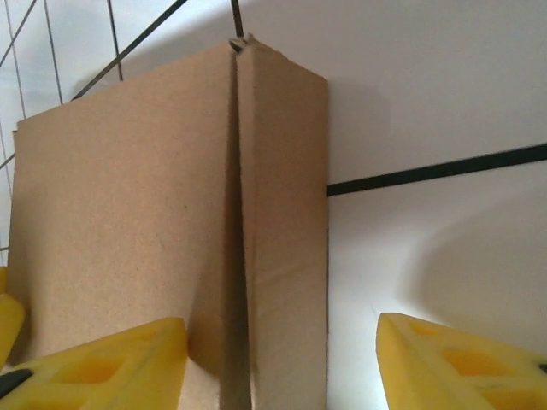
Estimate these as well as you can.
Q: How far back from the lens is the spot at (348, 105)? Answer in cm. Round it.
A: The camera is 11 cm from the spot at (348, 105).
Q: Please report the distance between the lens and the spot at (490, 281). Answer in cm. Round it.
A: The spot at (490, 281) sits about 9 cm away.
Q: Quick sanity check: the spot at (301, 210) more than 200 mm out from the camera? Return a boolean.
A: false
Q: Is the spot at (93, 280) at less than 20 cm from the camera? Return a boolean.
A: true
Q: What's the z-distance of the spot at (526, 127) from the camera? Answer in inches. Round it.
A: Roughly 3 in from the viewpoint.
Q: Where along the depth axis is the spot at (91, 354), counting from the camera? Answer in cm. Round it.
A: 7 cm or so.
